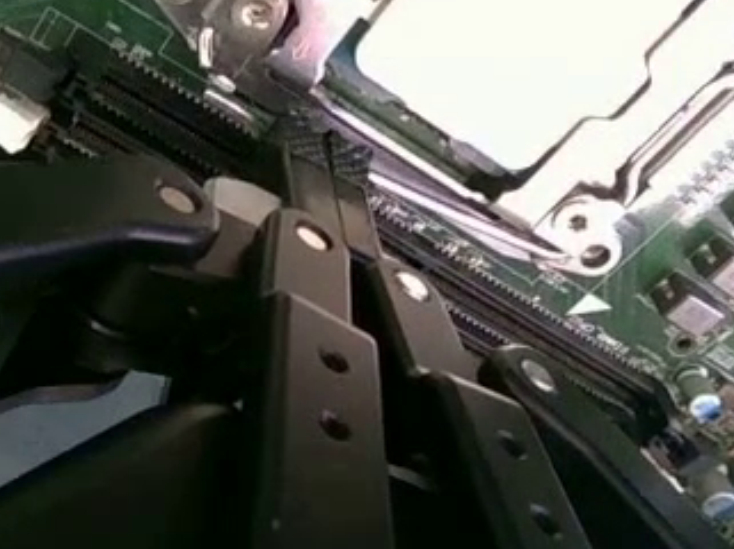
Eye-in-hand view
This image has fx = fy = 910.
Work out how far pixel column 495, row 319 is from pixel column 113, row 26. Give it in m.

around 0.093 m

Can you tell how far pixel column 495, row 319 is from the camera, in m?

around 0.186 m

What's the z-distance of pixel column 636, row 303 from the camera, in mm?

around 190 mm

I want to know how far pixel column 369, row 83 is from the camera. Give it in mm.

around 151 mm

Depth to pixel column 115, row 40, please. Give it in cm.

around 14.7 cm

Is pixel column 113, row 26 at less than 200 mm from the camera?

yep

